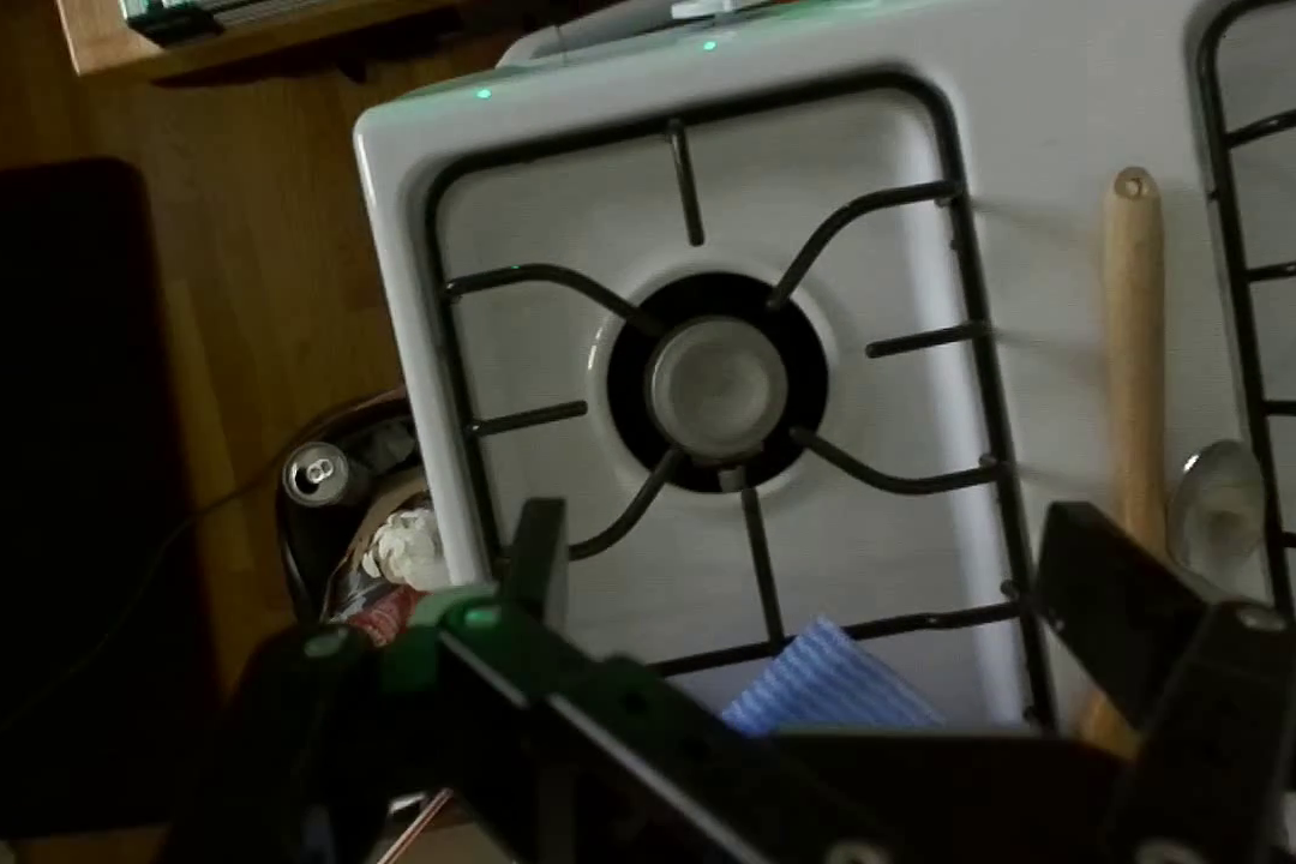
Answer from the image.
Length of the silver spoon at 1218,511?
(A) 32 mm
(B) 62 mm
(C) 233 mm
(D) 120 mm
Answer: B
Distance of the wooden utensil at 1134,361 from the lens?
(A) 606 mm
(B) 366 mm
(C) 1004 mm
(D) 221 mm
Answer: B
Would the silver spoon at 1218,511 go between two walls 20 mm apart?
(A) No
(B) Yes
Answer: A
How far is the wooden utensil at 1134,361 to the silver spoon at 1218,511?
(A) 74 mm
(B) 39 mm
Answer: A
